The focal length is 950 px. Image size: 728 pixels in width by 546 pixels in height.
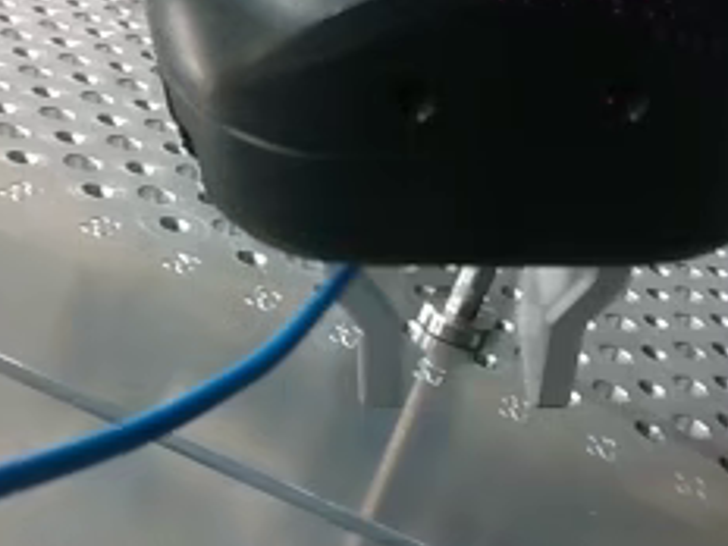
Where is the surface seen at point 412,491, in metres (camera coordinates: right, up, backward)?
(0.009, -0.039, -0.168)

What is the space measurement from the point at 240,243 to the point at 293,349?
0.04 m

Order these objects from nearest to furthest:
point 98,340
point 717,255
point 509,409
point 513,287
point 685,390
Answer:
point 98,340, point 509,409, point 685,390, point 513,287, point 717,255

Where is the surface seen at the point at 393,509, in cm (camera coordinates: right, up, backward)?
(0.5, -4.1, -16.2)

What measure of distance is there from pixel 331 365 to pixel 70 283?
0.05 m

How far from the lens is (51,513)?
0.455ft

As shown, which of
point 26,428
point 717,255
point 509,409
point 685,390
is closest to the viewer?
point 26,428

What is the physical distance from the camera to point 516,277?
261mm

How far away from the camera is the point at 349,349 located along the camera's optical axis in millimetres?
203

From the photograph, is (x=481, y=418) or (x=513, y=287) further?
(x=513, y=287)

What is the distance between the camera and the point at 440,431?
7.36 inches

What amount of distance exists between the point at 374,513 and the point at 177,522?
3.4 cm

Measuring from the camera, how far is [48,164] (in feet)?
0.77

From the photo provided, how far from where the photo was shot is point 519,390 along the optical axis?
20.9cm

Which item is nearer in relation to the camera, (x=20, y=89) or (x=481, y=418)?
(x=481, y=418)

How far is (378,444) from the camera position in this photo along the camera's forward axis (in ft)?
0.58

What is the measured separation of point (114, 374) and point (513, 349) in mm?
96

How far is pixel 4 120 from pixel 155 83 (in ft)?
0.21

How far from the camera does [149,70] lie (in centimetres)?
31.2

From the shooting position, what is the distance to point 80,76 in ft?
0.96

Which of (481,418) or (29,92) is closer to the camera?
(481,418)

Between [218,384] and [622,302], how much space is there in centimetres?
13.9

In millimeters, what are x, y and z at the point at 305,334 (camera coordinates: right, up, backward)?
(-12, -13, -202)
